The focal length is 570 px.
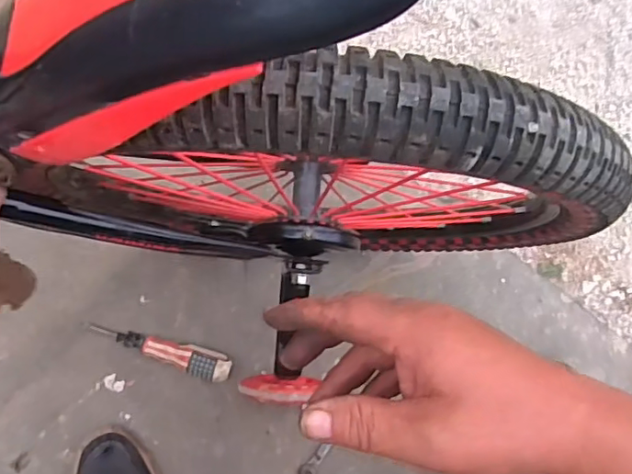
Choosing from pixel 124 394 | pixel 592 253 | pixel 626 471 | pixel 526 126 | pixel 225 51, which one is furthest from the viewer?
pixel 592 253

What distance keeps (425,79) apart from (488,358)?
12.8 cm

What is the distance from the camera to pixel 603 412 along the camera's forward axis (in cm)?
23.7

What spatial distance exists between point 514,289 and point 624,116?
1.029ft

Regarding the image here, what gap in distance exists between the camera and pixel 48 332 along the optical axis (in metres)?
0.711

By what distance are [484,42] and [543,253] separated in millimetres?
322

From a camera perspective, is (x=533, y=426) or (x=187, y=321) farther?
(x=187, y=321)

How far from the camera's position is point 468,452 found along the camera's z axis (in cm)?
23.7

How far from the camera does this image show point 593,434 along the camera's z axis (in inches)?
9.14

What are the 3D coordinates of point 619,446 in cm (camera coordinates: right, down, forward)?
(12.3, 8.5, 23.0)

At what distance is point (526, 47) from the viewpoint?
0.843m

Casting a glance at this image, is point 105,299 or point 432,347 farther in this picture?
point 105,299

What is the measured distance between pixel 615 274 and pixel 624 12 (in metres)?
0.410

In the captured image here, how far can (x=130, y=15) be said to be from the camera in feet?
0.634

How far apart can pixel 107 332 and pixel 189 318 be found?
105mm

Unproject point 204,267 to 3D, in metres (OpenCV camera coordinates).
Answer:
(-0.143, 0.040, 0.728)

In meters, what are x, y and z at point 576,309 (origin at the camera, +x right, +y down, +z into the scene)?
(0.360, 0.100, 0.783)

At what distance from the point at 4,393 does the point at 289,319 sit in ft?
1.863

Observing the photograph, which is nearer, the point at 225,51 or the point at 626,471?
the point at 225,51

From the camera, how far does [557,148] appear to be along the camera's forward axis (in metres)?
0.285

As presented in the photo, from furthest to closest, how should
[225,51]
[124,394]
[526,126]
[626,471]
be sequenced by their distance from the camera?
[124,394] → [526,126] → [626,471] → [225,51]

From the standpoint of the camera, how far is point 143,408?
2.321 ft

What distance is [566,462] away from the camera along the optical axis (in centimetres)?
23.0
